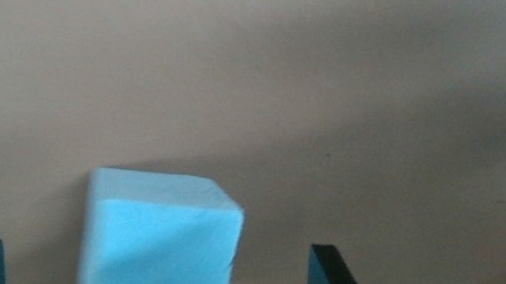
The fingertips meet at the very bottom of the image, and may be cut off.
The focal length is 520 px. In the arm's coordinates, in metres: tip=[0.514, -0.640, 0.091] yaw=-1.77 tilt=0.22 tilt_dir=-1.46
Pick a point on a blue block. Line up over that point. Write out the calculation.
Blue block: pixel (163, 232)
Going straight down, the gripper lands at: (147, 247)
Error right in the image ≈ 0.006 m
Error up in the image ≈ 0.005 m
Image right, in the arm's axes = (cos(yaw), sin(yaw)) = (cos(-1.77), sin(-1.77)) = (-0.198, -0.980)
Image up, in the arm's axes = (-sin(yaw), cos(yaw)) = (0.980, -0.198)
Move = error right * image right + error up * image up = 0.006 * (-0.198, -0.980) + 0.005 * (0.980, -0.198) = (0.004, -0.007) m
Target = tip + move = (0.514, -0.640) + (0.004, -0.007) = (0.518, -0.647) m
Length of the move = sqrt(0.004^2 + (-0.007)^2) = 0.008 m
Lined up to begin with (within 0.02 m)? 0.008 < 0.02, so yes
